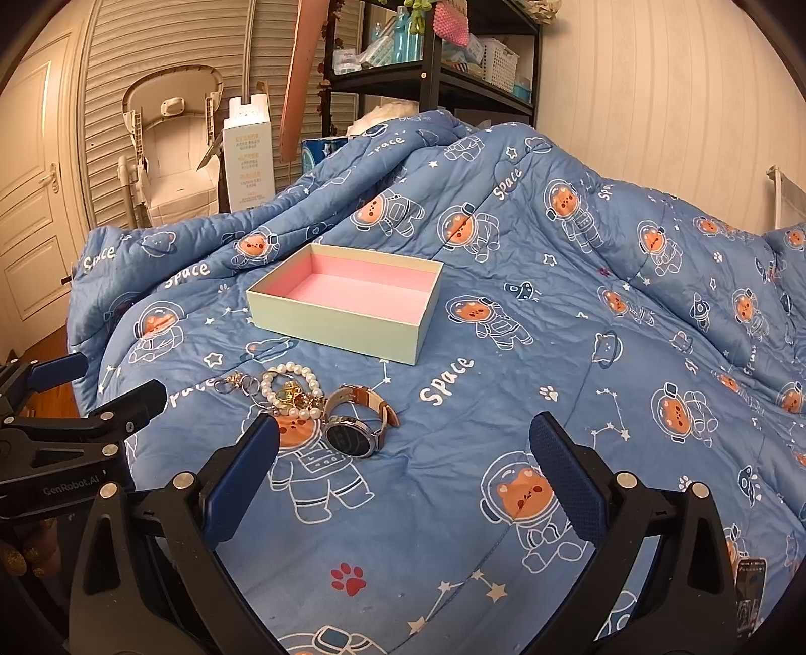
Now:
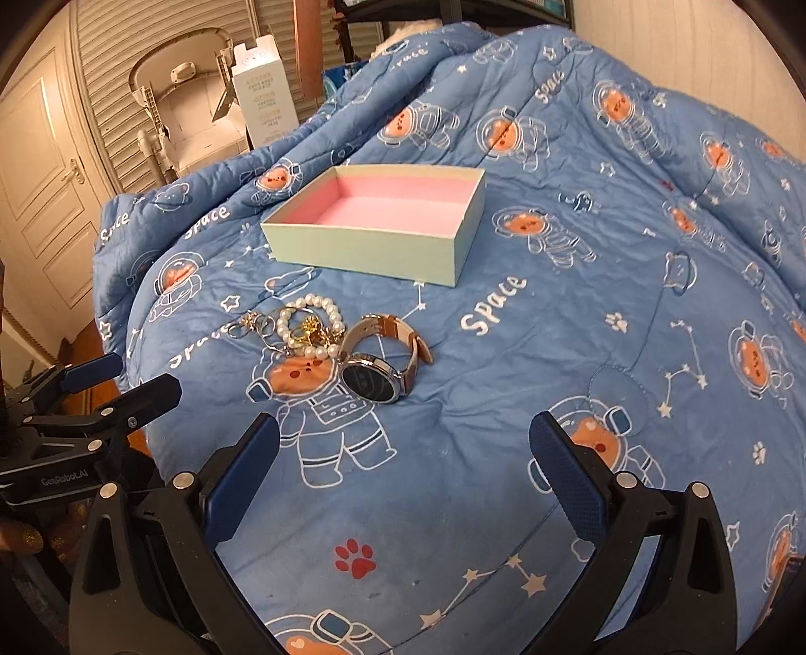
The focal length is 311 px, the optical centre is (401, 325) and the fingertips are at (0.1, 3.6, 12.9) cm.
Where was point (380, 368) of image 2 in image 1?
[360, 428]
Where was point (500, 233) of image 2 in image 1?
[452, 319]
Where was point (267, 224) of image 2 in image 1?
[251, 292]
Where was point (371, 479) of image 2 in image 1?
[355, 516]
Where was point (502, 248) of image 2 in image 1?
[454, 333]
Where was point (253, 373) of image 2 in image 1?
[241, 426]
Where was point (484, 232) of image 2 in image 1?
[439, 318]
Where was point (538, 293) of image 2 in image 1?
[484, 373]
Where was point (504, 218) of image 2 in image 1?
[455, 306]
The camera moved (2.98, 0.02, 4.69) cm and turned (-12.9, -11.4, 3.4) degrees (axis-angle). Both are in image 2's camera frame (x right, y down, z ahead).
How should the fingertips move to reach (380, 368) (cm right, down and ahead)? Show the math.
Same point in image 1: (360, 428)
Lens distortion: small
Corrected for the turn = (360, 428) rotated by (12.9, 11.4, -3.4) degrees = (427, 354)
Disparity in x = 427 − 380 = 47 px
Pixels from centre = 427 − 401 = 26 px
Depth = (focal length × move right − pixels from centre × move ahead) ÷ disparity = (311 × 2.98 − 26 × 4.69) ÷ 47 = (926.78 − 121.94) ÷ 47 = 804.84 ÷ 47 = 17.1 cm
Right of the camera = (x − centre x) × depth ÷ focal length = (380 − 401) × 17.1 ÷ 311 = -1.2 cm
Down from the camera = (y − centre y) × depth ÷ focal length = (368 − 325) × 17.1 ÷ 311 = 2.4 cm
Offset = (right, down, depth) − fingertips = (-1.2, 2.4, 17.1) − (0.1, 3.6, 12.9) = (-1.3, -1.2, 4.2) cm
Would the fingertips close on that exact spot? no
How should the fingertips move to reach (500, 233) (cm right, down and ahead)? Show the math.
Same point in image 1: (452, 319)
Lens distortion: too large to triangulate
Estimated depth ≈ 29.6 cm
Right of the camera ≈ 10.1 cm
Down from the camera ≈ -9.3 cm
Offset = (right, down, depth) − fingertips = (10.1, -9.3, 29.6) − (0.1, 3.6, 12.9) = (10.0, -12.9, 16.7) cm
Would the fingertips close on that exact spot? no
